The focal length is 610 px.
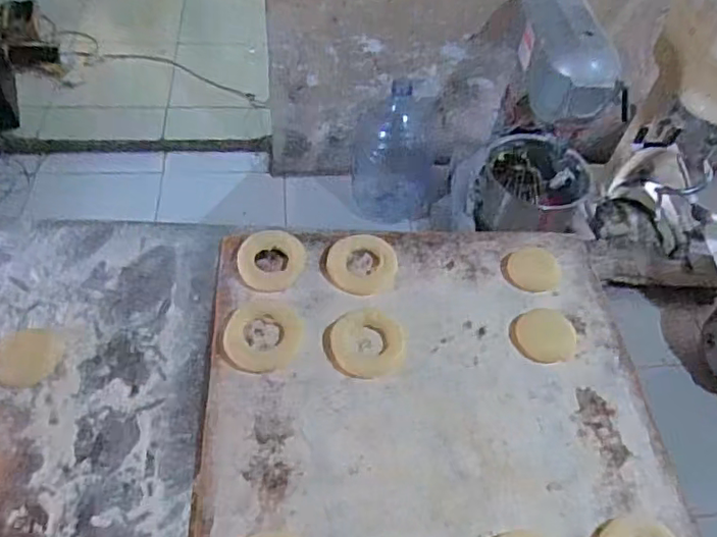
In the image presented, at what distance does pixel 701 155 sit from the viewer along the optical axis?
1.793 m

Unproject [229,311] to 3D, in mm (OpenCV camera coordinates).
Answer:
(-131, 44, 621)

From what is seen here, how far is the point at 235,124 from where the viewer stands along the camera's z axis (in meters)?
2.208

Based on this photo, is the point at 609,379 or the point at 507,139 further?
the point at 507,139

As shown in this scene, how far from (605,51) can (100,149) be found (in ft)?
5.509

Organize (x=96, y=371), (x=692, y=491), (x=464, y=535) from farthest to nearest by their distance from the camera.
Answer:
(x=692, y=491), (x=96, y=371), (x=464, y=535)

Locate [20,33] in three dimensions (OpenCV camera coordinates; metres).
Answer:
(-1.366, -0.954, 2.461)

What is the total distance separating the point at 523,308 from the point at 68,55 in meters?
2.424

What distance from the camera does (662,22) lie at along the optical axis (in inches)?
67.94

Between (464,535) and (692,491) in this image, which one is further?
(692,491)

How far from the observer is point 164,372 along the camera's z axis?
585 mm

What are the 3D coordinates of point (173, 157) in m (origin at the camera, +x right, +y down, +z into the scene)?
(-0.647, -0.390, 2.129)

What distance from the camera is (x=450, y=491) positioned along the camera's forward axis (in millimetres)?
520

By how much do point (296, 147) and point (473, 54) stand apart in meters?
0.642

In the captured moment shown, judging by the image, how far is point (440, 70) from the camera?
6.141 feet

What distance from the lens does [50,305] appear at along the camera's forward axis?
0.619 meters

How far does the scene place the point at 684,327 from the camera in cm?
187.4

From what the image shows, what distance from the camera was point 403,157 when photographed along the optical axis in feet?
6.302

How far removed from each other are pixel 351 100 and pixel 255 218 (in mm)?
488

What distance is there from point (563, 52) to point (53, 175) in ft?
5.365

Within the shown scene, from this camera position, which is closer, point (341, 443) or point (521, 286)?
point (341, 443)

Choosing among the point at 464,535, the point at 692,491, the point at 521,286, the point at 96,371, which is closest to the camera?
the point at 464,535

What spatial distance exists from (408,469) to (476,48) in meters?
1.606
